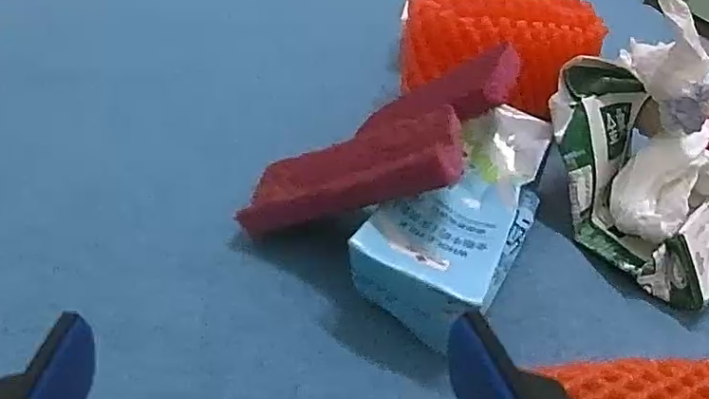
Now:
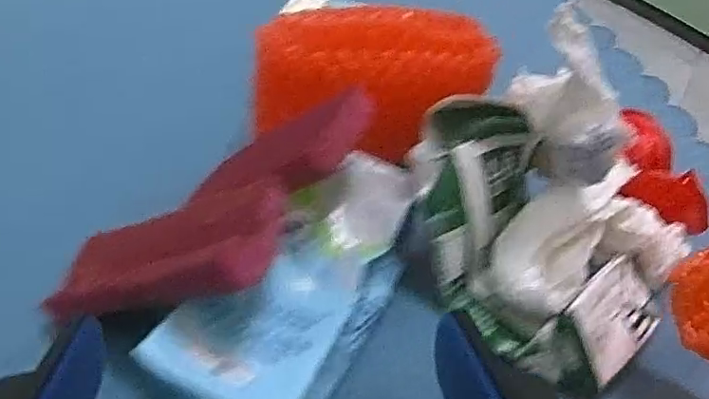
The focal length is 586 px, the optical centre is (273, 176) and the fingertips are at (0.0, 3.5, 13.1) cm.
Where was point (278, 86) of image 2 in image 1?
[433, 44]
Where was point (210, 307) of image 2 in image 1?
[403, 212]
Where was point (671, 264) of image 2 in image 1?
out of view
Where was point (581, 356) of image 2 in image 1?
[686, 276]
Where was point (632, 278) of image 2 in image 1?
out of view
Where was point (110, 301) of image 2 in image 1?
[306, 210]
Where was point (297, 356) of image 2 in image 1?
[479, 253]
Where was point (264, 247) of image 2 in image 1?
[455, 158]
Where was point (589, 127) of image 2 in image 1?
[691, 82]
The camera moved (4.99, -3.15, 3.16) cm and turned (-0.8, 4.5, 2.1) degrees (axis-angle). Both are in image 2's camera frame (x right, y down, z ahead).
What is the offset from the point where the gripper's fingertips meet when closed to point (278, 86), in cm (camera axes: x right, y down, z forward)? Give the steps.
Same point in image 1: (433, 44)
Lens distortion: too large to triangulate
Depth ≈ 24.0 cm
Right of the camera = (x − centre x) × depth ÷ focal length = (278 − 273) × 24.0 ÷ 586 = 0.2 cm
Down from the camera = (y − centre y) × depth ÷ focal length = (86 − 176) × 24.0 ÷ 586 = -3.7 cm
Offset = (right, down, depth) − fingertips = (0.2, -3.7, 24.0) − (0.0, 3.5, 13.1) = (0.2, -7.2, 10.9) cm
Between the fingers? no
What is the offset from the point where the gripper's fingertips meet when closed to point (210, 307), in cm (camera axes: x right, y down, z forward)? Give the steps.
Same point in image 1: (403, 212)
Lens distortion: small
Without the rotation = (403, 212) rotated by (0.8, -4.5, -2.1) degrees = (356, 199)
Disparity in x = 356 − 210 = 146 px
Pixels from centre = 356 − 273 = 83 px
Depth = (focal length × move right − pixels from centre × move ahead) ÷ disparity = (586 × 4.99 − 83 × 3.16) ÷ 146 = (2924.14 − 262.28) ÷ 146 = 2661.86 ÷ 146 = 18.2 cm
Right of the camera = (x − centre x) × depth ÷ focal length = (210 − 273) × 18.2 ÷ 586 = -2.0 cm
Down from the camera = (y − centre y) × depth ÷ focal length = (307 − 176) × 18.2 ÷ 586 = 4.1 cm
Offset = (right, down, depth) − fingertips = (-2.0, 4.1, 18.2) − (0.0, 3.5, 13.1) = (-2.0, 0.6, 5.1) cm
Between the fingers? no
